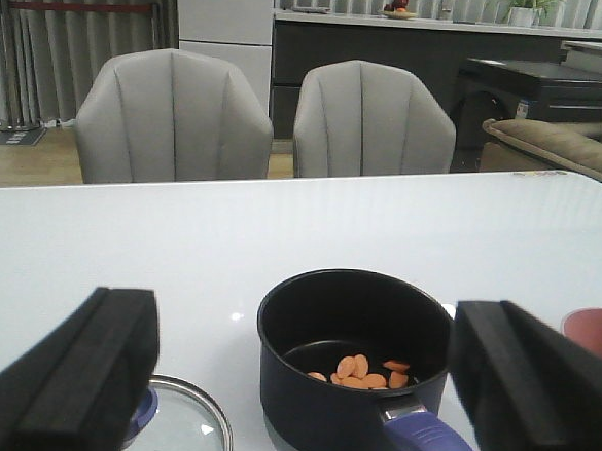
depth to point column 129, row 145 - 127.6 cm
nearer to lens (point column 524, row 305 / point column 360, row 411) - point column 360, row 411
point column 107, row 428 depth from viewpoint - 8.1 cm
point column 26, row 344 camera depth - 51.0 cm
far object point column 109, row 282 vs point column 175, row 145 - point column 175, row 145
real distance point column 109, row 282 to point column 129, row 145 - 73.8 cm
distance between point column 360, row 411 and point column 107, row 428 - 30.7 cm
